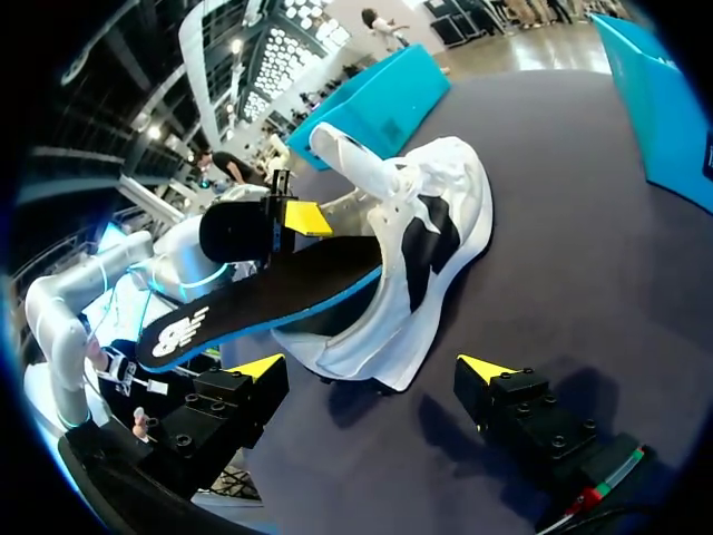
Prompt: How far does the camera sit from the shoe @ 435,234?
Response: roughly 18.3 cm

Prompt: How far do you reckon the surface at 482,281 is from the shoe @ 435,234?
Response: roughly 6.4 cm

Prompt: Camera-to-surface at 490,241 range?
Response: roughly 20.7 cm

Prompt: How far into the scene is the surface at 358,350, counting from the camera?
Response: roughly 15.7 cm

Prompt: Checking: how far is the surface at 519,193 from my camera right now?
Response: roughly 20.3 cm

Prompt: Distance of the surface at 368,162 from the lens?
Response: roughly 14.2 cm

